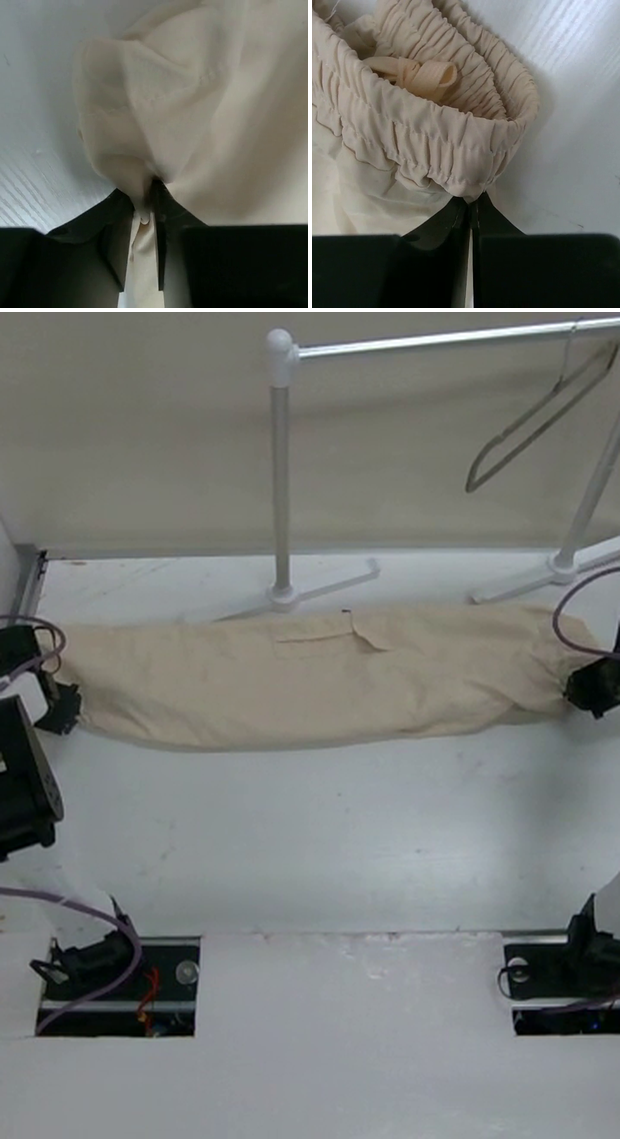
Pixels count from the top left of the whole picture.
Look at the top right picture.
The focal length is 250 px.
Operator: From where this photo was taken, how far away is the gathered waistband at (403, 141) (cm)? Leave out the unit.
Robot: 11.6
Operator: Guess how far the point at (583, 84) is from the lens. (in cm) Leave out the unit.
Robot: 11.1
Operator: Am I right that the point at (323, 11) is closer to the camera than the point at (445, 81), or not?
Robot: No
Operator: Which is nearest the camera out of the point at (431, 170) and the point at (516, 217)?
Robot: point at (431, 170)
